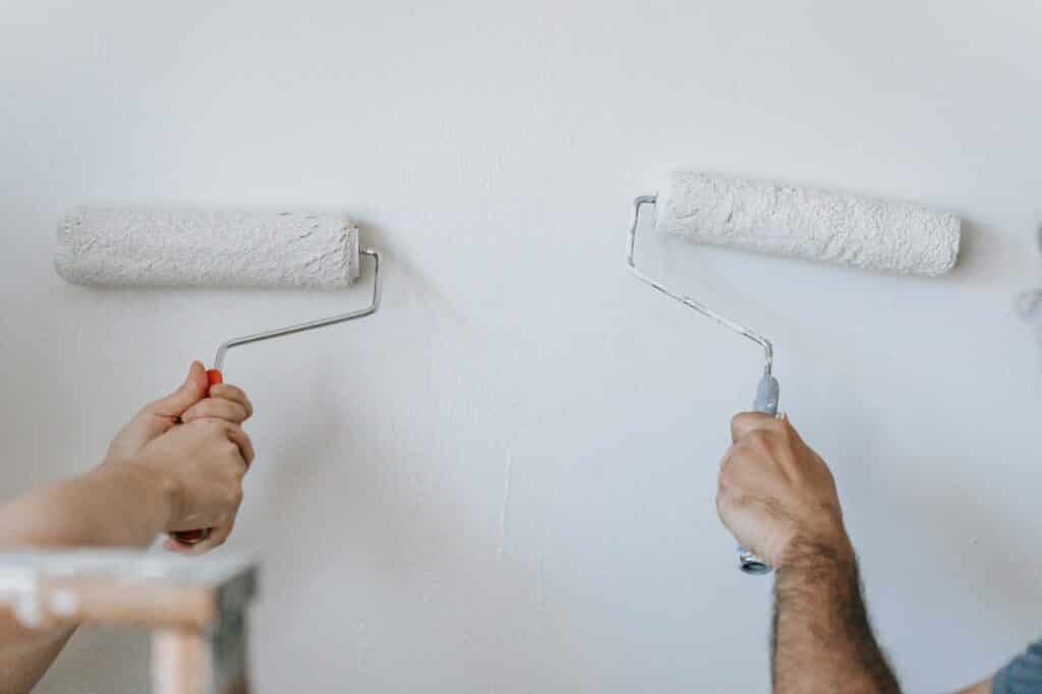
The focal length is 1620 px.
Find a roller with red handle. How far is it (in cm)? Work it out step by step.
Pixel: (217, 255)
Endpoints: (57, 246), (380, 271)
Size in pixels = sqrt((380 - 57)^2 + (271 - 246)^2) = 324 px
True size ≈ 24.2 cm
Distance from the camera = focal length * true size / size in pixels = 1620 * 24.2 / 324 = 121.0 cm
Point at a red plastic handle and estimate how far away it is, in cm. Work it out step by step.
Pixel: (199, 531)
Endpoints: (188, 544), (216, 369)
Size in pixels = sqrt((216 - 188)^2 + (544 - 369)^2) = 177 px
True size ≈ 13.0 cm
Distance from the camera = focal length * true size / size in pixels = 1620 * 13.0 / 177 = 119.0 cm
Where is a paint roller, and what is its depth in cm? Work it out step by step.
Pixel: (795, 236)
Endpoints: (626, 249), (958, 240)
Size in pixels = sqrt((958 - 626)^2 + (249 - 240)^2) = 332 px
True size ≈ 25.3 cm
Distance from the camera = focal length * true size / size in pixels = 1620 * 25.3 / 332 = 123.5 cm
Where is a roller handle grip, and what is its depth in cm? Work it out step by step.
Pixel: (771, 409)
Endpoints: (750, 574), (769, 374)
Size in pixels = sqrt((769 - 750)^2 + (574 - 374)^2) = 201 px
True size ≈ 15.0 cm
Distance from the camera = focal length * true size / size in pixels = 1620 * 15.0 / 201 = 120.9 cm
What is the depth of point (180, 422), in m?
1.189
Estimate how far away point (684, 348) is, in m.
1.278
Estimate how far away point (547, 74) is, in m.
1.257
